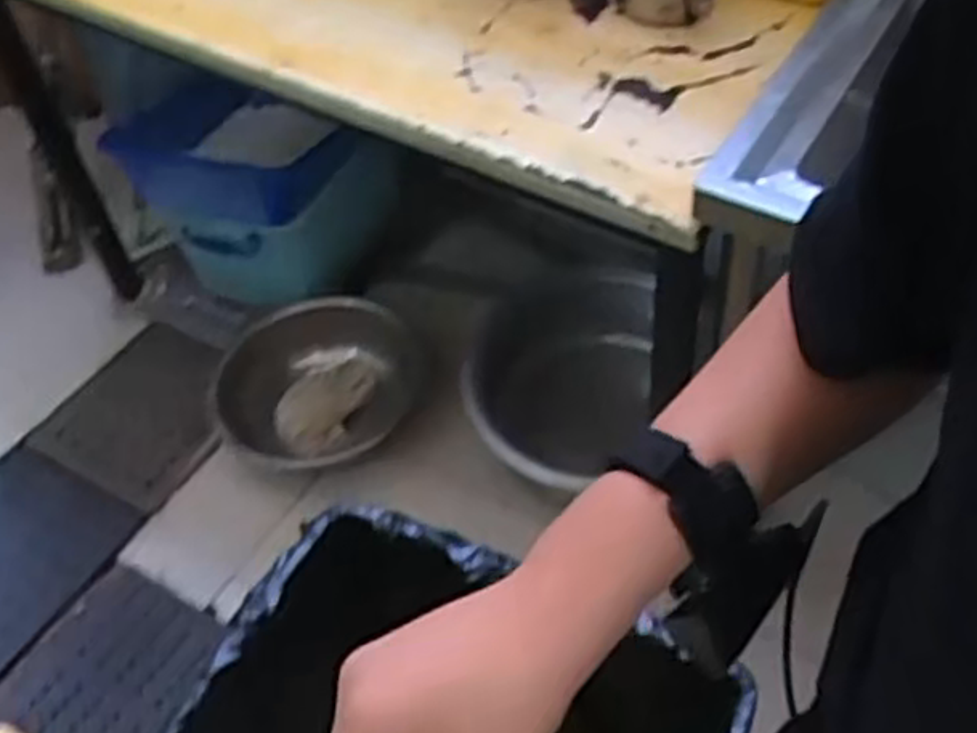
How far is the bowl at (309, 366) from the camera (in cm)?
175.5
